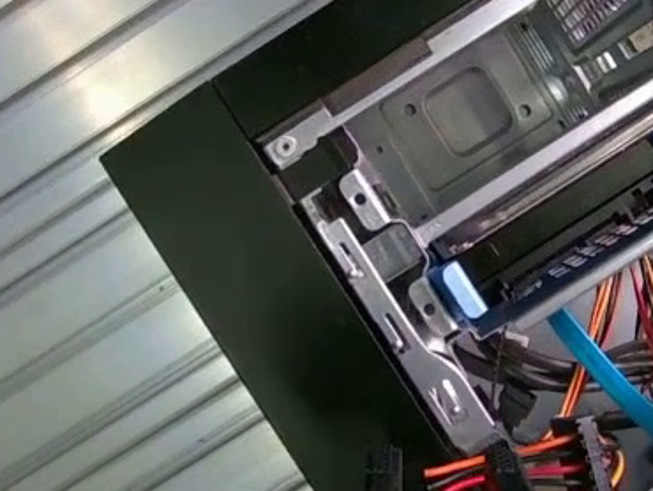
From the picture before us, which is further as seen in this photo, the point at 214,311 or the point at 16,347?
the point at 16,347

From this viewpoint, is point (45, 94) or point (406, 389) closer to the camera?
point (406, 389)

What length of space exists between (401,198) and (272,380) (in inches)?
7.06

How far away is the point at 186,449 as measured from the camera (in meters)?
0.37

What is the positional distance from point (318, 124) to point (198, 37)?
7.75 inches

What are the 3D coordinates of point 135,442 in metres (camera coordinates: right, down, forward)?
(-0.097, 0.101, 0.376)

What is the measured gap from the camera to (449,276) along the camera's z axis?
188 millimetres

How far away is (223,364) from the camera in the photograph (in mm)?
368

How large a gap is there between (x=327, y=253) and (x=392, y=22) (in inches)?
2.45

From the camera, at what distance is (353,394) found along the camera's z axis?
18.3cm

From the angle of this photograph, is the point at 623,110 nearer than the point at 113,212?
Yes

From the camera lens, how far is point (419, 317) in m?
0.20

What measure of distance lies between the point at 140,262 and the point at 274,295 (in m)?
0.20

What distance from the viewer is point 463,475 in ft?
0.58

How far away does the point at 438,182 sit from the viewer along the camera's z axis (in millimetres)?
345

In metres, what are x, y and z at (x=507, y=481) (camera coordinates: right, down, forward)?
(0.034, 0.044, 0.129)

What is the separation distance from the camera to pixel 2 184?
374 mm

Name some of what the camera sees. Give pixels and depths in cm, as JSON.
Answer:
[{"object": "disk", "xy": [611, 241], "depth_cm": 19.8}]
